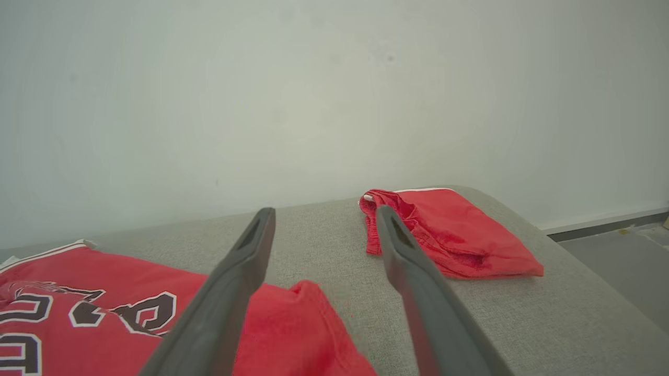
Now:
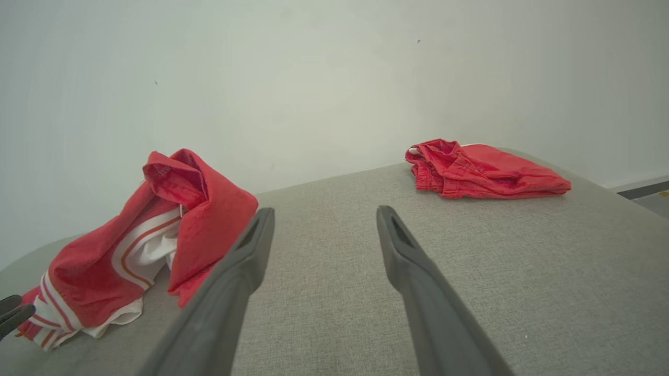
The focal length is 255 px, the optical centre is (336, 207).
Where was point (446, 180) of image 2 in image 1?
hidden
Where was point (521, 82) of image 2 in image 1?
[496, 114]
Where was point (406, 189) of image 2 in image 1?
[355, 247]
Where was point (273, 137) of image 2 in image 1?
[216, 152]
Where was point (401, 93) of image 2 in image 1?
[366, 114]
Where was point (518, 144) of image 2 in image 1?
[487, 178]
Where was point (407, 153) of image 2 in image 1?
[362, 199]
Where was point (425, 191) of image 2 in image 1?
[376, 256]
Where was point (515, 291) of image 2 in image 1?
out of view
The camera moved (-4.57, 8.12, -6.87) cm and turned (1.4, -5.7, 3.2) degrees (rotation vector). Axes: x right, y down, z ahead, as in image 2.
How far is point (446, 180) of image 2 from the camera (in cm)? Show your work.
Same point in image 1: hidden, so can't triangulate
Estimated depth: about 31.5 cm
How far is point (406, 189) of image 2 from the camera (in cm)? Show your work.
Same point in image 1: (355, 247)
Lens distortion: small
With the camera's turn undone = (355, 247) rotated by (-1.4, 5.7, -3.2) degrees = (383, 252)
Disparity in y = 252 - 189 = 63 px
Pixels from centre = 252 - 207 = 45 px
Depth = (focal length * move down - pixels from centre * move ahead) / disparity = (255 * 8.12 - 45 * (-6.87)) / 63 = (2070.6 - (-309.15)) / 63 = 2379.75 / 63 = 37.8 cm
